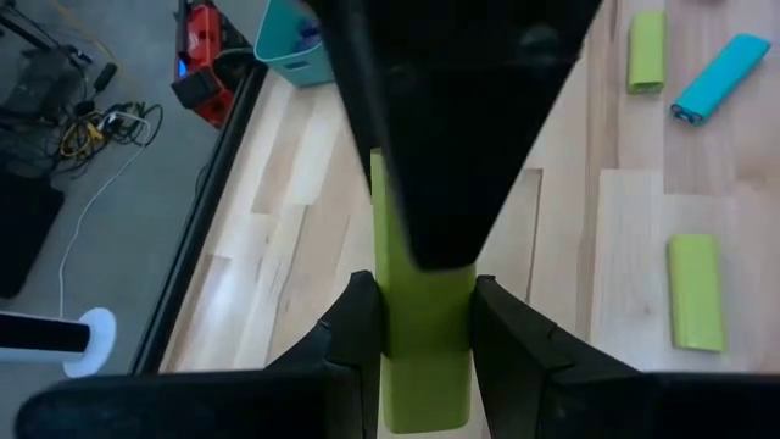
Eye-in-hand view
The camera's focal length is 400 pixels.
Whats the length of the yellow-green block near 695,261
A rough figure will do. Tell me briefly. Looks like 75 mm.
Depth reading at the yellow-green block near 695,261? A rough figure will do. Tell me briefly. Depth: 260 mm.
